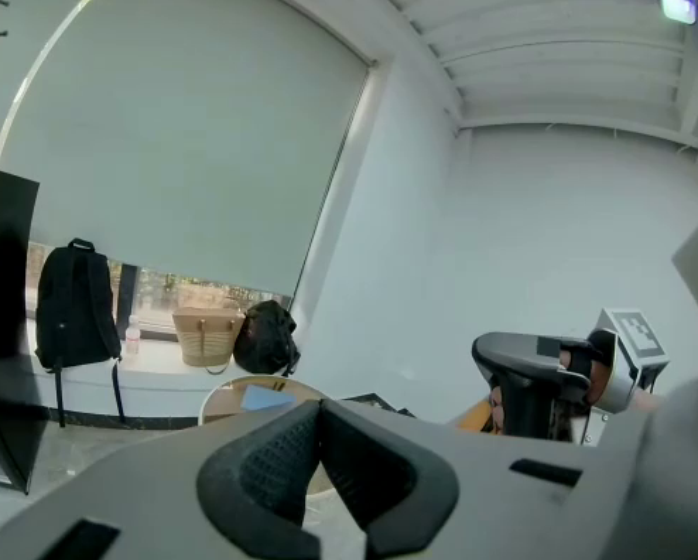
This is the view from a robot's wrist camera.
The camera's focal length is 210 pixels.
Which is more close to camera, the point at (451, 242) or the point at (515, 317)? Use a full sentence. Of the point at (451, 242) and the point at (515, 317), the one in front from the camera's view is the point at (515, 317).
What is the distance between the camera and the point at (362, 386), in m? Round it. Use a full sentence. The range from the camera to the point at (362, 386) is 1.7 m.
How far are the point at (353, 173) and the point at (362, 386) from each other, in m? Round it. Use a full sentence. From the point at (353, 173) to the point at (362, 386) it is 1.7 m.
If I'm looking through this camera, how far away is the point at (353, 173), in m? Round it. Use a full sentence. The point at (353, 173) appears at a camera distance of 1.2 m.
What's the range from the camera to the point at (373, 296), in m? Round it. Use a full sentence. The camera is separated from the point at (373, 296) by 1.5 m.
